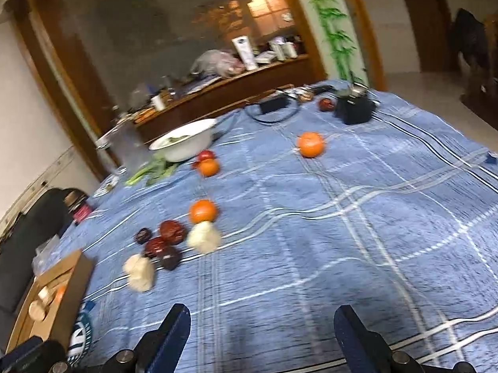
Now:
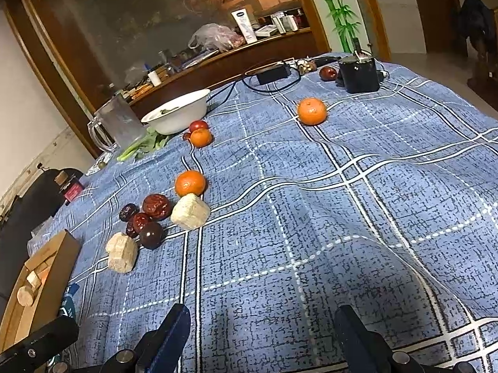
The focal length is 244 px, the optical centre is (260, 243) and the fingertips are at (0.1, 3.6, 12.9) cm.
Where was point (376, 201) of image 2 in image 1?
[366, 227]
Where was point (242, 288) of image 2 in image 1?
[254, 303]
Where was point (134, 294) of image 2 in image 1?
[154, 310]
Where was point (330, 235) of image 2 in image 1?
[328, 257]
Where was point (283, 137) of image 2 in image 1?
[286, 169]
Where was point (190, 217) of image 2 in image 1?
[205, 242]
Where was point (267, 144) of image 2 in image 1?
[272, 176]
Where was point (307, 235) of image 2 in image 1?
[309, 258]
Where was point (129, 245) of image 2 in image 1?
[148, 266]
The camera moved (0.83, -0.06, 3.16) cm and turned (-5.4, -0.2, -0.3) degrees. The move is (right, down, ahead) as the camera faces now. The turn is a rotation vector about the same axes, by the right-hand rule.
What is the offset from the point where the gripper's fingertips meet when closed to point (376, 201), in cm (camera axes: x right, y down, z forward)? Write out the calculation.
Match in image 1: (366, 227)
Lens distortion: too large to triangulate
Depth by eye ≈ 16.5 cm
Right of the camera ≈ 8.6 cm
Down from the camera ≈ -3.1 cm
Offset = (right, down, depth) − fingertips = (8.6, -3.1, 16.5) − (0.1, 3.6, 12.9) = (8.5, -6.7, 3.6) cm
Would closing now pinch that exact spot? no
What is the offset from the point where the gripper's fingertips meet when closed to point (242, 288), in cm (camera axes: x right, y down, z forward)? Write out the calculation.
Match in image 1: (254, 303)
Lens distortion: small
Corrected for the turn = (254, 303) rotated by (5.4, 0.2, 0.3) degrees = (255, 279)
Disparity in x = 255 − 242 = 13 px
Pixels from centre = 255 − 260 = -5 px
Depth = (focal length × move right − pixels from centre × move ahead) ÷ disparity = (244 × 0.83 − (-5) × 3.16) ÷ 13 = (202.52 − (-15.8)) ÷ 13 = 218.32 ÷ 13 = 16.8 cm
Right of the camera = (x − centre x) × depth ÷ focal length = (242 − 260) × 16.8 ÷ 244 = -1.2 cm
Down from the camera = (y − centre y) × depth ÷ focal length = (288 − 243) × 16.8 ÷ 244 = 3.1 cm
Offset = (right, down, depth) − fingertips = (-1.2, 3.1, 16.8) − (0.1, 3.6, 12.9) = (-1.3, -0.5, 3.9) cm
Would closing now pinch that exact spot? no
